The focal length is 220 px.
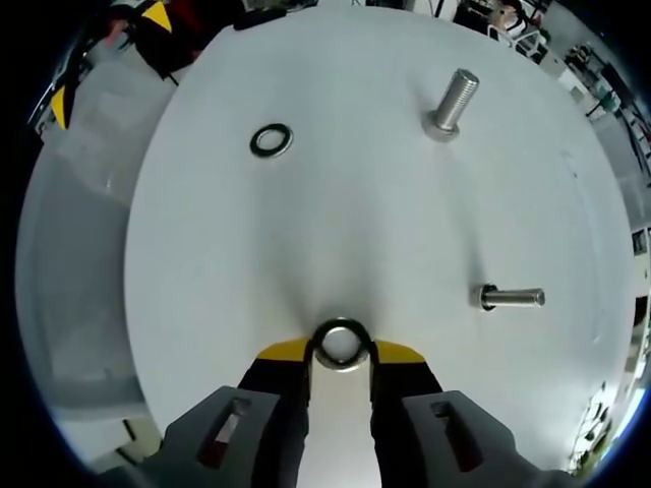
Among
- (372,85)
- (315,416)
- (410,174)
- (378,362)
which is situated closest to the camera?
(378,362)

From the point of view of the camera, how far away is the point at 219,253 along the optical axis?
135 mm

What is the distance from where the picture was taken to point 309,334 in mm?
124

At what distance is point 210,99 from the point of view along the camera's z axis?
6.70 inches

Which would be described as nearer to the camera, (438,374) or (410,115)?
(438,374)

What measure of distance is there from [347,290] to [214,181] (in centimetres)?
13.1

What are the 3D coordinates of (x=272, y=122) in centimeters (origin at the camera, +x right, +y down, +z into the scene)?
(-5.2, -10.8, 15.7)

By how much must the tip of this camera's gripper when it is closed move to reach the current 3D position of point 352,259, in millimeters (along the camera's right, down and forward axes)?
(8, -55, 8)

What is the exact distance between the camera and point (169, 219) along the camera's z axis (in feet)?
0.465

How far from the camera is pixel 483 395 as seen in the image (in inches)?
4.32

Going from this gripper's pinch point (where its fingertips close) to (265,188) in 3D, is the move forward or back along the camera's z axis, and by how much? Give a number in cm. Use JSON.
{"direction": "forward", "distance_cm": 1.8}

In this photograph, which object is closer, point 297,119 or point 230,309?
point 230,309

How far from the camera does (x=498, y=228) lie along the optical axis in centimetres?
13.6

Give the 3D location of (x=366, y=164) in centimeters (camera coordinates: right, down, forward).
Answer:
(2.4, -6.1, 14.6)

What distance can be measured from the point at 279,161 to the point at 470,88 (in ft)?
0.494

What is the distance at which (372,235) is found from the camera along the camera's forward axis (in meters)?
0.136

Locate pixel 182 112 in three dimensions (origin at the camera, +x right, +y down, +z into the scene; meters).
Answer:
(-0.178, -0.161, 0.169)

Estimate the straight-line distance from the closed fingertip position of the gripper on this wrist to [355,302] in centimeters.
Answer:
3.1

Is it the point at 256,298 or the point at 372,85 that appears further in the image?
the point at 372,85

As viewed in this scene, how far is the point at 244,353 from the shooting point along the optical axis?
122mm

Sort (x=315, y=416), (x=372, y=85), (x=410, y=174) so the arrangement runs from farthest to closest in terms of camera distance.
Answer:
(x=372, y=85) → (x=410, y=174) → (x=315, y=416)

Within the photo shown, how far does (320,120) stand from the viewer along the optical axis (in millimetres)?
155

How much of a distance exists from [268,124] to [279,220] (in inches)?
3.57

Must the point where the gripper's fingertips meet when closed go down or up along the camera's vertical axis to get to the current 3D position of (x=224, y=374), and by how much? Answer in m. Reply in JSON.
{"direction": "down", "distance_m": 0.027}

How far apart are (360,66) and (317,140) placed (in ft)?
0.416

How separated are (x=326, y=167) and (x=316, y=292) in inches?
3.39

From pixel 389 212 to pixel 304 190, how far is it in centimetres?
5.9
